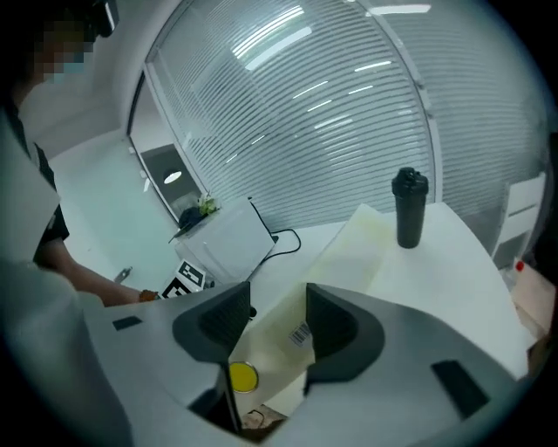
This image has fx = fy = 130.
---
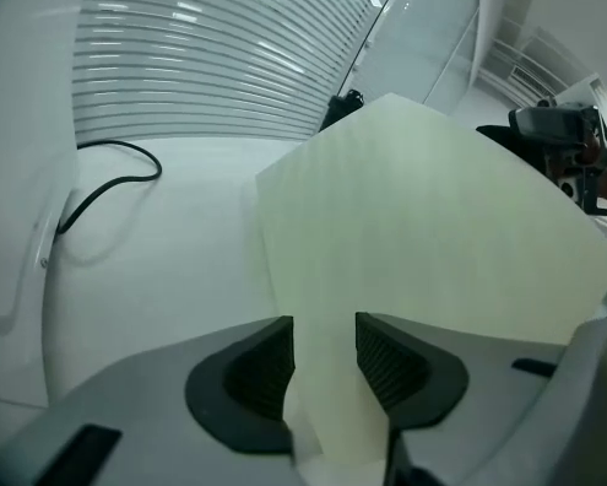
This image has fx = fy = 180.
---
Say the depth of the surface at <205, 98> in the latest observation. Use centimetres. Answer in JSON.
{"answer_cm": 31.5}
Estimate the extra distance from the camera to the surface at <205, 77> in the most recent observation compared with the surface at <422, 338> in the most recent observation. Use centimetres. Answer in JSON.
{"answer_cm": 21.2}
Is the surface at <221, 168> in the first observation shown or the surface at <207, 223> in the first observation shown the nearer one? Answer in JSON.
{"answer": "surface at <207, 223> in the first observation shown"}
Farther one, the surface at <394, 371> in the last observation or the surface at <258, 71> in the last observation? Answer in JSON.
{"answer": "surface at <258, 71> in the last observation"}
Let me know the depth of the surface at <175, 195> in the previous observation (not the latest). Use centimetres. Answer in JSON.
{"answer_cm": 139.6}
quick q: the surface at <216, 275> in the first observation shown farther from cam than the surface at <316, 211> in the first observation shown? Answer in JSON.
{"answer": false}
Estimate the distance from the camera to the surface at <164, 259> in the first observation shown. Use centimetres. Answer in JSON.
{"answer_cm": 114.9}
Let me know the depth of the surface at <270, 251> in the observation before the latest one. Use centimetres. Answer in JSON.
{"answer_cm": 57.7}
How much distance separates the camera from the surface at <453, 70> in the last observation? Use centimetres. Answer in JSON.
{"answer_cm": 97.1}
